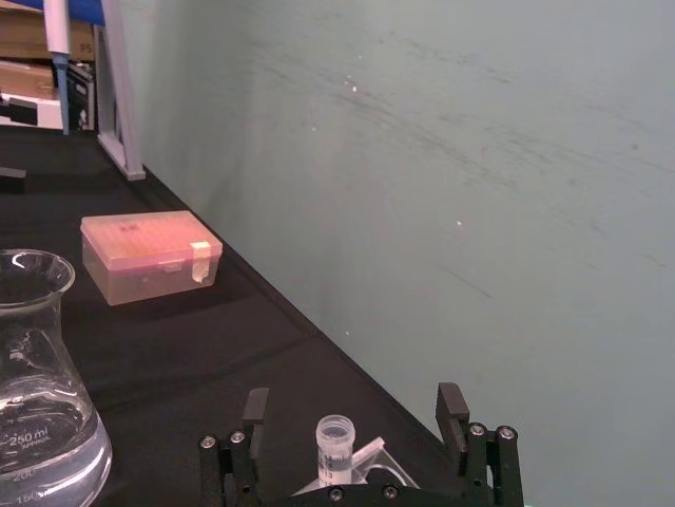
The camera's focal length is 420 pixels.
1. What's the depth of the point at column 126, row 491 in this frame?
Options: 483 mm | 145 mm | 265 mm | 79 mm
265 mm
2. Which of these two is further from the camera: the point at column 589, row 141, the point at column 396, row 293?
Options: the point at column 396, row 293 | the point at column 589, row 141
the point at column 396, row 293
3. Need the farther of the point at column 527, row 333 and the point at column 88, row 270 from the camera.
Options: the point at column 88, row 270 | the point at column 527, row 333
the point at column 527, row 333
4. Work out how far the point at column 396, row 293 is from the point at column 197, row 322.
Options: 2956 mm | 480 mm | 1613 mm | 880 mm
480 mm
